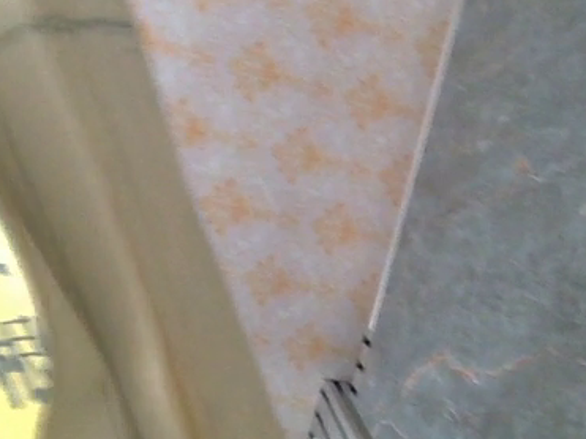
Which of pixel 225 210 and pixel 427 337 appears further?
pixel 225 210

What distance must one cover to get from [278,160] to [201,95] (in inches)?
3.99

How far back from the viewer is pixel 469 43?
1.726 ft

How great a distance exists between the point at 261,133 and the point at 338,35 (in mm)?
127

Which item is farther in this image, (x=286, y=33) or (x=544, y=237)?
(x=286, y=33)

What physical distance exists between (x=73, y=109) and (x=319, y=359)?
25.97 inches

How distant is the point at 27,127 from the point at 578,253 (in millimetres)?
321

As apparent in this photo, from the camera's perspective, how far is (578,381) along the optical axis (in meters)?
0.32

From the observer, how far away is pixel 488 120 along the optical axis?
46.9cm

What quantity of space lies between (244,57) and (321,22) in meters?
0.09

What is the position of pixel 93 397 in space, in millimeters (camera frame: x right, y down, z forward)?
(-29, 26, 89)

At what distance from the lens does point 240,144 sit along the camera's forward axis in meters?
0.65

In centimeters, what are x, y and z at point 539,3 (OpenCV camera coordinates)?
(17.3, -15.1, 43.2)

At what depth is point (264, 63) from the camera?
635 millimetres

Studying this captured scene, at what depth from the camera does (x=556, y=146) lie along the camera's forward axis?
38.0 cm

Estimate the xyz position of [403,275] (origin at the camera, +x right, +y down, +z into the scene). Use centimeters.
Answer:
(10.3, 5.2, 56.9)

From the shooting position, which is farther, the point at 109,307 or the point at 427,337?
the point at 427,337

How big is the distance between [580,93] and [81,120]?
0.35m

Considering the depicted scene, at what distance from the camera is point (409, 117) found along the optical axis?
67.5 cm

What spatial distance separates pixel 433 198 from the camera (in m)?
0.54

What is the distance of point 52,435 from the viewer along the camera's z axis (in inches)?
3.56

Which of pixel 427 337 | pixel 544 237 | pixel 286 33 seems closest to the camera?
pixel 544 237

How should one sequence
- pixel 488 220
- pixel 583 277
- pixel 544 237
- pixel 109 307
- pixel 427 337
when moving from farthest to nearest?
pixel 427 337 → pixel 488 220 → pixel 544 237 → pixel 583 277 → pixel 109 307
